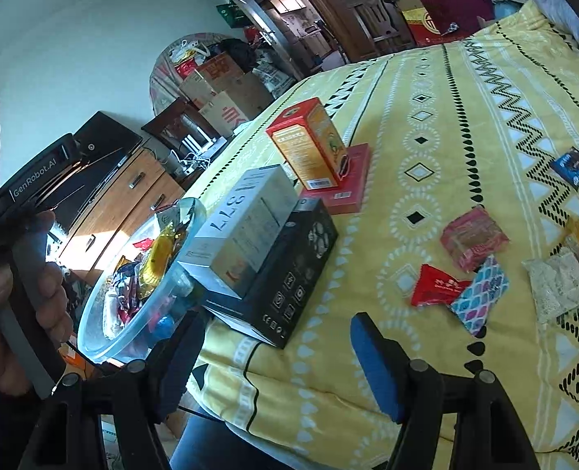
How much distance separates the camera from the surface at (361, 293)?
About 0.277 m from the camera.

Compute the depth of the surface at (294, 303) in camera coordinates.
0.289 m, roughly.

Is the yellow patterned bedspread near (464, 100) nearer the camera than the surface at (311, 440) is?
no

